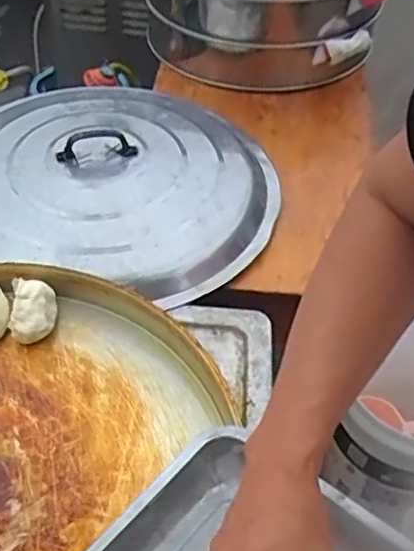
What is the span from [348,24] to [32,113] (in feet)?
1.957

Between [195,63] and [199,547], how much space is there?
1.041 metres

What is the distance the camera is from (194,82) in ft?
4.174

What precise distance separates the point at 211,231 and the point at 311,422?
1.714 feet

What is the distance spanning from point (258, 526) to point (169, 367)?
34.9cm

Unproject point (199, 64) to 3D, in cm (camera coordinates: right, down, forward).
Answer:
(-1.8, -43.0, 132.3)

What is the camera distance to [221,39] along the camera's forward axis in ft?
3.979

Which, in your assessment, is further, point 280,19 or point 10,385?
point 280,19

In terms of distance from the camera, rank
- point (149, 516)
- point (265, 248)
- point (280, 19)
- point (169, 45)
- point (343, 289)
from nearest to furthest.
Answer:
point (343, 289) → point (149, 516) → point (265, 248) → point (280, 19) → point (169, 45)

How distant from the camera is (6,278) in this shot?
0.771 m

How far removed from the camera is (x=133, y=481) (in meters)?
0.617

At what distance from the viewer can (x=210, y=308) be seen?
84.0 centimetres

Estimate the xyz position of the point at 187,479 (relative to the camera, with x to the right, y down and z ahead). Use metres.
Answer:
(-0.017, 0.182, 0.541)

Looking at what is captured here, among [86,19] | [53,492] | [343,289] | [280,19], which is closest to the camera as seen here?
[343,289]

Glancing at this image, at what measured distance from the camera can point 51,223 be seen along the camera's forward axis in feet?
2.850

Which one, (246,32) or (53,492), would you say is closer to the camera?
(53,492)

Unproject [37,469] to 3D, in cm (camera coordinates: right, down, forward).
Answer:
(-17.5, 20.1, 62.0)

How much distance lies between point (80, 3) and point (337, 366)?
1566 mm

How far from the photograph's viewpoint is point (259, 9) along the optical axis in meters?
1.210

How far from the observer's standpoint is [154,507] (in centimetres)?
51.4

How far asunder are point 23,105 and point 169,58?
37.4 centimetres

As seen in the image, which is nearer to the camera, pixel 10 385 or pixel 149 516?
pixel 149 516

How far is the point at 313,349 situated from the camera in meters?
0.423
